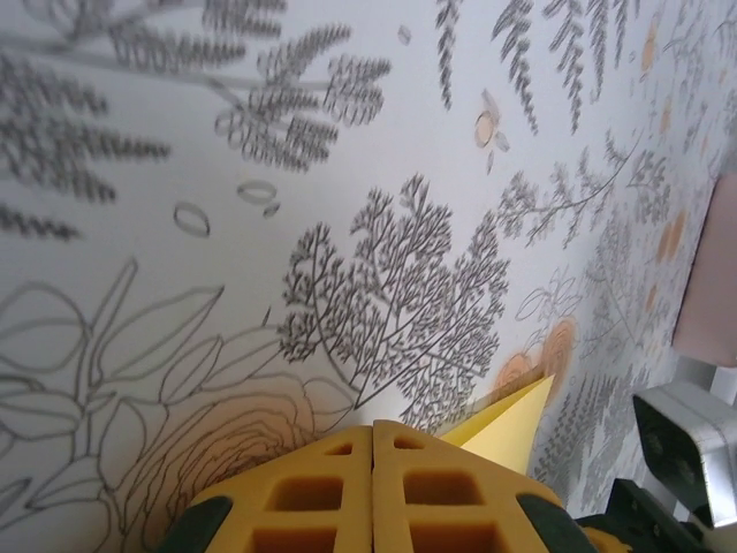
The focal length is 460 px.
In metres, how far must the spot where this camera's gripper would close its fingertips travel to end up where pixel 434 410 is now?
0.029

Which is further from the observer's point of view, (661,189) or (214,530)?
(661,189)

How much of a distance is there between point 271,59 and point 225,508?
0.200 feet

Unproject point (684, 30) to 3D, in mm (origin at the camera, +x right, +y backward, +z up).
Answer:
(150, -211, 115)

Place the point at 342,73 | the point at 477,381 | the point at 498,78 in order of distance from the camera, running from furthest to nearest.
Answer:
the point at 477,381, the point at 498,78, the point at 342,73

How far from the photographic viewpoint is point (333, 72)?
0.069 meters

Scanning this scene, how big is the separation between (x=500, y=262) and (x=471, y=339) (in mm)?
23

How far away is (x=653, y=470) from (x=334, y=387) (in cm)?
18.6

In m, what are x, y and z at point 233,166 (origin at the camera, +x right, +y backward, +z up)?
(-0.017, -0.060, 0.015)

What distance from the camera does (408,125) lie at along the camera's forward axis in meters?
0.084

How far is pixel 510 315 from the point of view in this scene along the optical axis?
0.139 m

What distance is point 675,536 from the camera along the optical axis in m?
0.190

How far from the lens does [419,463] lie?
72 millimetres

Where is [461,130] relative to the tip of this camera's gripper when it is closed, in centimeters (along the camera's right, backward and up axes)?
(1.9, -0.3, 6.6)

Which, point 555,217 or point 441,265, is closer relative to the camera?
point 441,265

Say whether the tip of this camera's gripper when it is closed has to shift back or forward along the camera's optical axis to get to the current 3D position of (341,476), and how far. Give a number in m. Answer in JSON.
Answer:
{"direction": "back", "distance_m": 0.023}

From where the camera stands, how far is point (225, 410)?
6.9cm

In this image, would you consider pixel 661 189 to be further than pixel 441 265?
Yes

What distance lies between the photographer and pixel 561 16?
4.66 inches

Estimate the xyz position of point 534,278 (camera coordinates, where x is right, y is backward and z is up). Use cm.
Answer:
(5.6, -14.7, 0.0)

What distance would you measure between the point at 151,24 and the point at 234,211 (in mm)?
23

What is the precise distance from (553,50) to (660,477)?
0.602 feet

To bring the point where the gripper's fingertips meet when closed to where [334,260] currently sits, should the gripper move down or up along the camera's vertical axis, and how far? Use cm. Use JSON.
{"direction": "up", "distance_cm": 3.8}

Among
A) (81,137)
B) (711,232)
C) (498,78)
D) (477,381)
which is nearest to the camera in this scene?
(81,137)

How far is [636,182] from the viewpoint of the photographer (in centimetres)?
21.2

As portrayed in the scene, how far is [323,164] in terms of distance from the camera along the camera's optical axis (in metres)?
0.071

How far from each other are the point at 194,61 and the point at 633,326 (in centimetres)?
31.0
